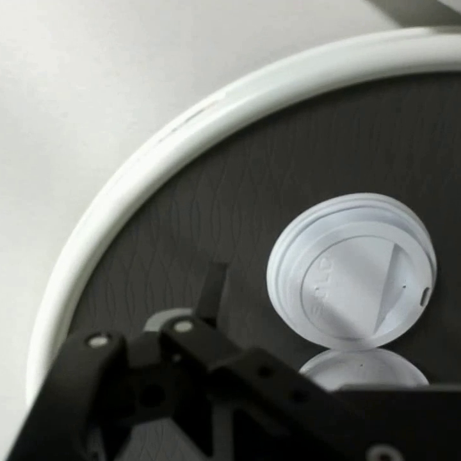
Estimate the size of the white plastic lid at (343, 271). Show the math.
Physical span ~ 8.7 cm
Edges: (267, 271), (435, 271)
Span in the image = 435 - 267 = 168 px
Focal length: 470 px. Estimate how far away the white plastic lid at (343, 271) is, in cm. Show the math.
Distance from the camera = focal length * physical span / span in the image = 470 * 8.7 / 168 = 24.3 cm
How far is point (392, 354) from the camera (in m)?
0.28
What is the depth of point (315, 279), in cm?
24.3
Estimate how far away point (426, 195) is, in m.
0.24
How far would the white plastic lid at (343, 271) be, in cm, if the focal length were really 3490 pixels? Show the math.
Distance from the camera = focal length * physical span / span in the image = 3490 * 8.7 / 168 = 180.7 cm
